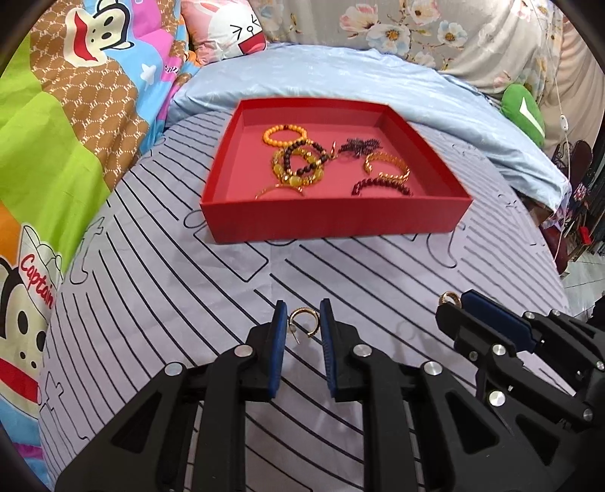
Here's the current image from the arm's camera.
how about the point at (121, 203), is it farther than 4 in from the camera
A) Yes B) No
Answer: A
I need to know: is the point at (428, 375) nearer the camera than the point at (180, 250) is?
A) Yes B) No
Answer: A
Of the point at (392, 349) and the point at (281, 95), which sits deeper in the scene?
A) the point at (281, 95) B) the point at (392, 349)
Answer: A
The point at (489, 153) is it farther from camera than the point at (363, 247)?
A) No B) Yes
Answer: B
